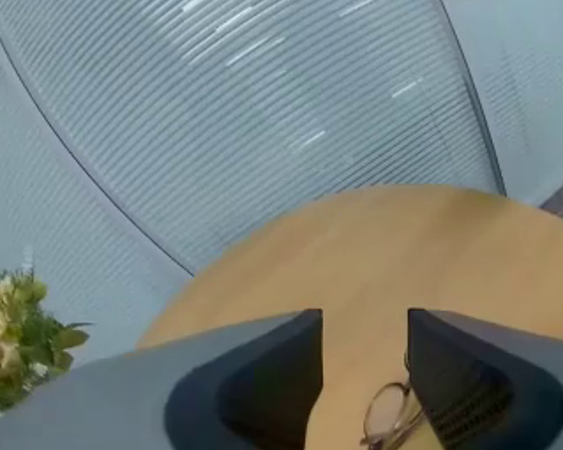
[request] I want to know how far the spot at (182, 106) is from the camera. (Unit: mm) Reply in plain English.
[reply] The depth of the spot at (182, 106) is 662 millimetres.
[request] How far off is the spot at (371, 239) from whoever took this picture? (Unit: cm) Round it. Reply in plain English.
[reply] The z-distance from the camera to the spot at (371, 239) is 39 centimetres.
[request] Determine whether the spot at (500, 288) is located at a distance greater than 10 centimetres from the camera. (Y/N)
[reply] Y
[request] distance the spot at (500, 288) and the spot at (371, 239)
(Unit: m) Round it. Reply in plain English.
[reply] Taking depth into account, the spot at (500, 288) and the spot at (371, 239) are 0.21 metres apart.
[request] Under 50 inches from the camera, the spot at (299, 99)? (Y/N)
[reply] Y
